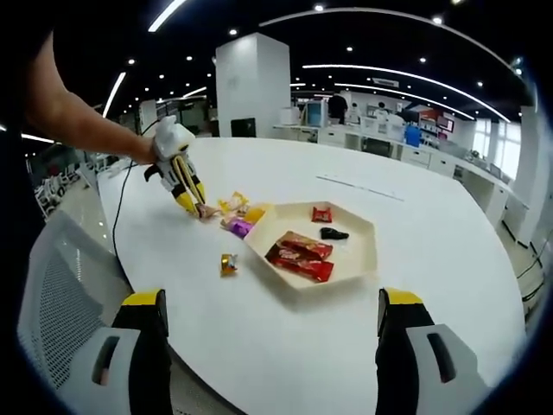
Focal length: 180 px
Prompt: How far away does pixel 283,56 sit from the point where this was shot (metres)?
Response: 2.580 metres

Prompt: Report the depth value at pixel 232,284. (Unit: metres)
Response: 0.235 metres

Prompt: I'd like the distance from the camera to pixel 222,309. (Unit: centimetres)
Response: 20.0 centimetres

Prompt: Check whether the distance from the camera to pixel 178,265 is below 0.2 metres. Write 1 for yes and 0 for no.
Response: 0

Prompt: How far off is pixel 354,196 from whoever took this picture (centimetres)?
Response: 46.0 centimetres

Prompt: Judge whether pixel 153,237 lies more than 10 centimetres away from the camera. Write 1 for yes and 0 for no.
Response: 1

